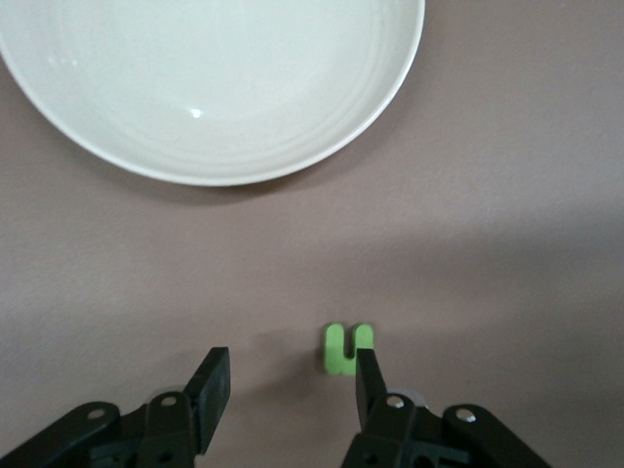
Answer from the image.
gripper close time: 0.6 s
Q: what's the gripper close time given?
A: 0.6 s
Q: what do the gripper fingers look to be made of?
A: black plastic or metal
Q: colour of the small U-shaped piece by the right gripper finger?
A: bright green
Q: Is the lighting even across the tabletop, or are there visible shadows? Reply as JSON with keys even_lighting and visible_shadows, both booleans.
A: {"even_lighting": false, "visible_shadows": true}
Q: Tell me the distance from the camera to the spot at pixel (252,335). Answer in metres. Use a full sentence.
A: The spot at pixel (252,335) sits 0.185 meters from the camera.
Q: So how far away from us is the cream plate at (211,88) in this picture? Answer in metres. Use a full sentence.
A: The cream plate at (211,88) has a depth from the camera of 0.190 meters.
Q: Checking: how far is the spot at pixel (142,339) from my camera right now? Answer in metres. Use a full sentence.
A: Relative to the camera, the spot at pixel (142,339) sits at a depth of 0.180 meters.
